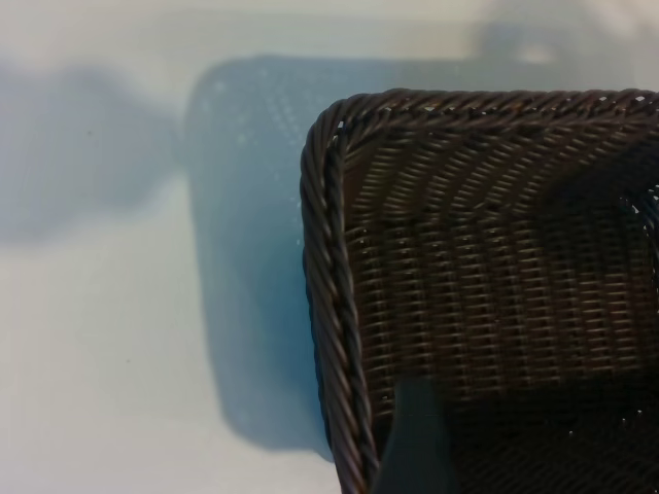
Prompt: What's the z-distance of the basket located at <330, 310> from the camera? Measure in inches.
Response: about 8.7 inches

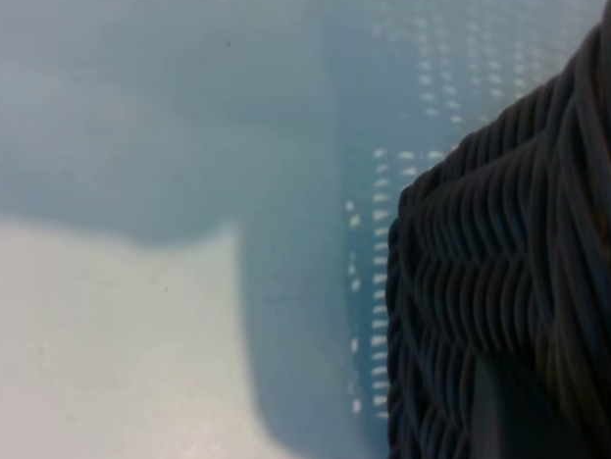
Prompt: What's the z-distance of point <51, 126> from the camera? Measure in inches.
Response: about 6.5 inches

